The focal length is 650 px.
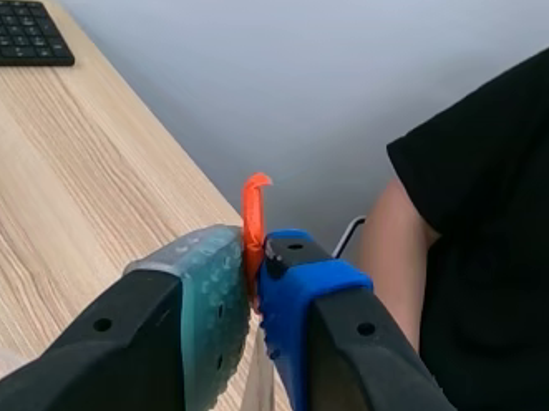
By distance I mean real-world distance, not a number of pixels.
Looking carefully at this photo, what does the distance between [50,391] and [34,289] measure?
0.47 m

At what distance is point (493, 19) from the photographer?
826mm

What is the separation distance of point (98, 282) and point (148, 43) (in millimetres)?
442

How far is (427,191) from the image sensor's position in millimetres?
720

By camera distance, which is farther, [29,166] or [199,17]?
[199,17]

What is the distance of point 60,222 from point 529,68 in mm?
480

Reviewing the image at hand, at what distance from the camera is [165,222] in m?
0.61

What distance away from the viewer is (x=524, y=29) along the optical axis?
0.83 meters

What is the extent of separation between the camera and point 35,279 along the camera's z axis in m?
0.51

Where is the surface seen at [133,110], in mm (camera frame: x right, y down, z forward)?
(-155, -105, 735)

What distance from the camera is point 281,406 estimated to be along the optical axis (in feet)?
1.64

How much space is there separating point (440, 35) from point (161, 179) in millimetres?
424

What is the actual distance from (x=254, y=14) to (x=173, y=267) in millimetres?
783

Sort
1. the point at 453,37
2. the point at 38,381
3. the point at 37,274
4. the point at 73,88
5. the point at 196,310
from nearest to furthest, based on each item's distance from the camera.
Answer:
the point at 38,381 → the point at 196,310 → the point at 37,274 → the point at 73,88 → the point at 453,37

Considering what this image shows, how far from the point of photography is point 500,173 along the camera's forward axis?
66.9cm

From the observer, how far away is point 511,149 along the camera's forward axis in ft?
2.15

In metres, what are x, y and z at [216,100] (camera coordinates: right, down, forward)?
(-0.080, -0.146, 0.920)

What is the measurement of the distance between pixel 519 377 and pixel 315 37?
1.611 feet

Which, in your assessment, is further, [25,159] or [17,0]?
[17,0]

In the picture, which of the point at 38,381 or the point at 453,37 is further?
the point at 453,37

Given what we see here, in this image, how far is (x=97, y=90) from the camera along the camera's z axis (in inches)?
29.14

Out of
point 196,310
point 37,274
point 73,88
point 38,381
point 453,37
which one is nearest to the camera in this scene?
point 38,381

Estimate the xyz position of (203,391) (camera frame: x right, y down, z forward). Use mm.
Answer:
(-13, 33, 115)
